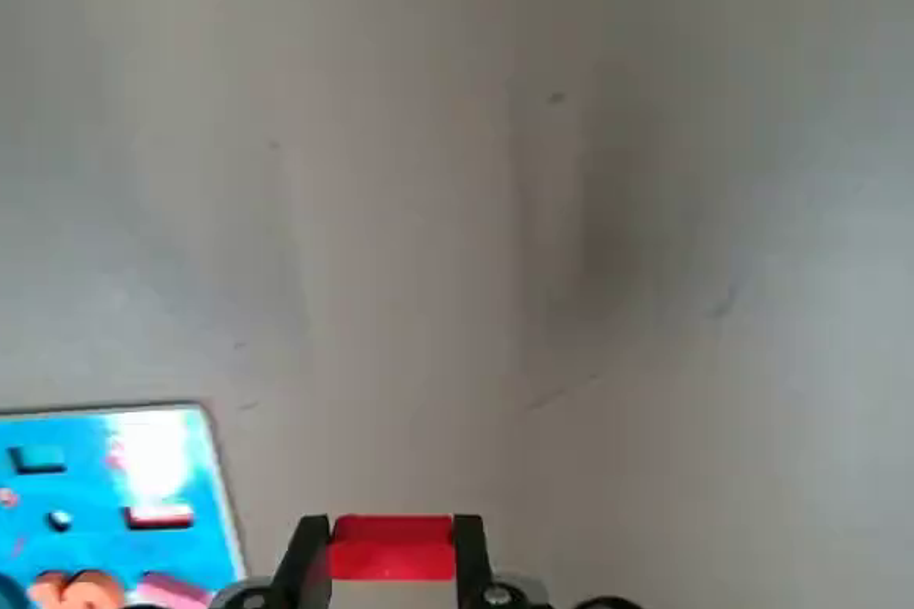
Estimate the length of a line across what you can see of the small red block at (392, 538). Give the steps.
Physical size: about 1.5 cm
Endpoints: (392, 516), (392, 579)
Size in pixels = 579 - 516 = 63 px
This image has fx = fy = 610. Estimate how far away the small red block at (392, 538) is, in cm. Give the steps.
Distance from the camera = focal length * physical size / size in pixels = 610 * 1.5 / 63 = 14.5 cm
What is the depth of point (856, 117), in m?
0.209
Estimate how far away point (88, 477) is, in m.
0.276
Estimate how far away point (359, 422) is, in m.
0.261
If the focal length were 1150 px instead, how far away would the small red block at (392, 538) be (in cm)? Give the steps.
Distance from the camera = focal length * physical size / size in pixels = 1150 * 1.5 / 63 = 27.4 cm
